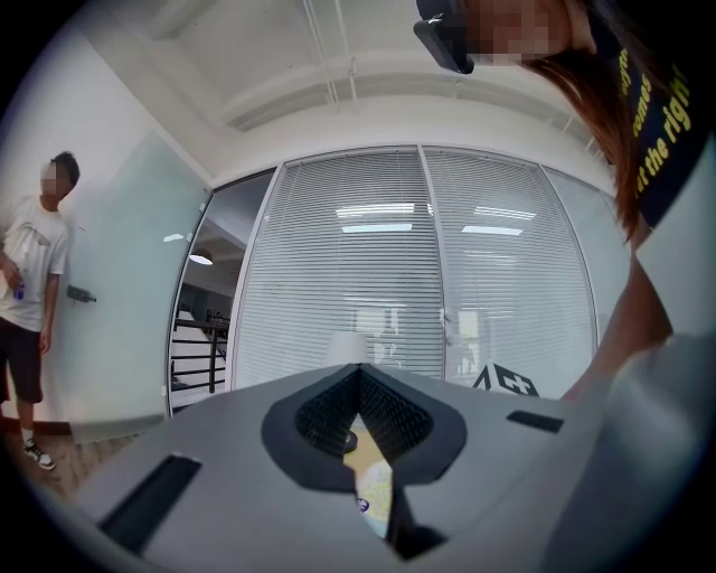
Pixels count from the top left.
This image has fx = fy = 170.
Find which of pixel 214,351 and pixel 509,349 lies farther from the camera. Pixel 214,351
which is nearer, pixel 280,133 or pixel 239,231 Pixel 280,133
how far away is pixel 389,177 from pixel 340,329 0.95 m
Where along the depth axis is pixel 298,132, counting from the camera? 1.24 m
